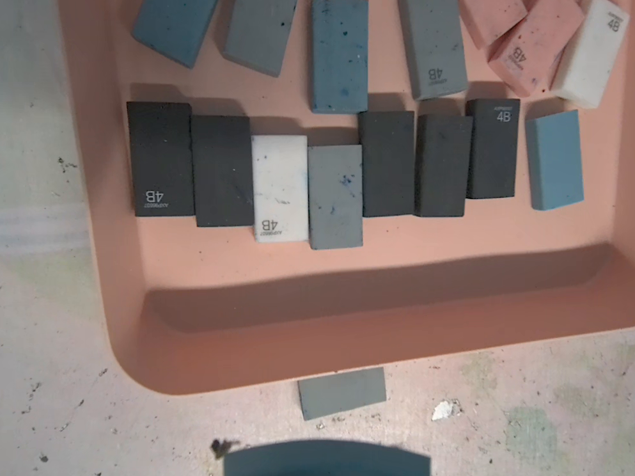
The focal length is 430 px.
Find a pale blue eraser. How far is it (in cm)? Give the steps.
Position in the image: (338, 13)
Edge pixels: (312, 54), (367, 54)
Apparent size = 367 - 312 = 55 px
Actual size ≈ 2.4 cm
Distance from the camera = focal length · actual size / apparent size = 430 · 2.4 / 55 = 18.8 cm
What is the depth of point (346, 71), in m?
0.186
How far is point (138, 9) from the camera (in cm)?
17.7
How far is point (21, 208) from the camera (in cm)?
18.2
